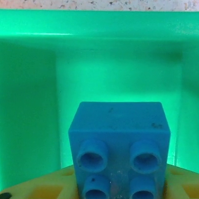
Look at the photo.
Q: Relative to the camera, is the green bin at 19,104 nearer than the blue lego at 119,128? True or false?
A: false
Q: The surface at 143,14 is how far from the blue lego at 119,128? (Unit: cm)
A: About 4.5 centimeters apart.
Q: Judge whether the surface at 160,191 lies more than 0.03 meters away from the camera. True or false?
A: true
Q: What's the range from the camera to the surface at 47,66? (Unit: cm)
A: Depth: 14.2 centimeters.
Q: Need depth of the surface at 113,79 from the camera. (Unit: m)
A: Its depth is about 0.152 meters.
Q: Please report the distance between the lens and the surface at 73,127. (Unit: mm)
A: 62 millimeters from the camera.
